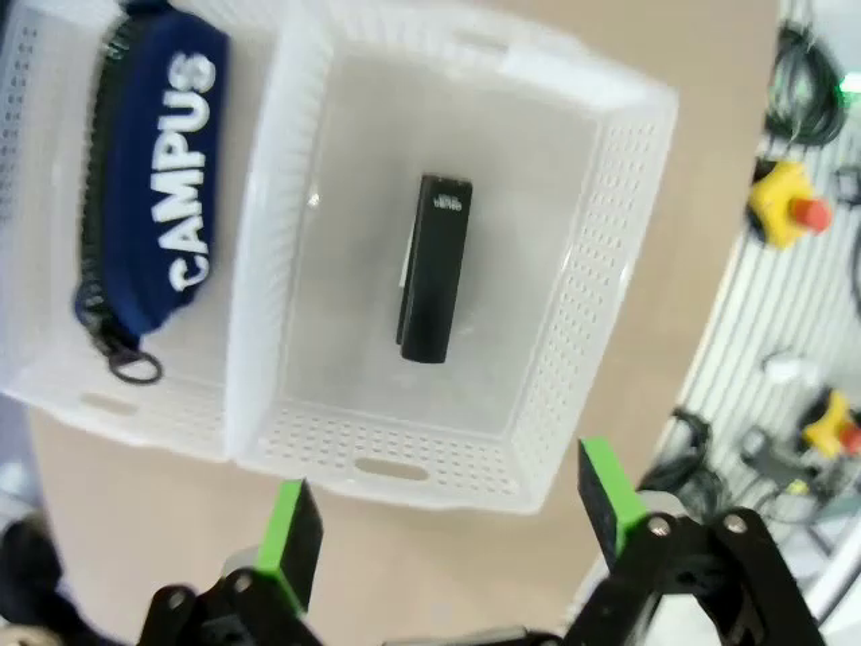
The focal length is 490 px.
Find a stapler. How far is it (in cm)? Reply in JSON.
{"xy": [433, 269], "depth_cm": 28.7}
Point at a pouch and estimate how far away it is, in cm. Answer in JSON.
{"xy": [150, 176], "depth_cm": 23.8}
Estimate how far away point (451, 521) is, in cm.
41.3
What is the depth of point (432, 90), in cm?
29.1
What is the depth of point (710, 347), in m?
0.523
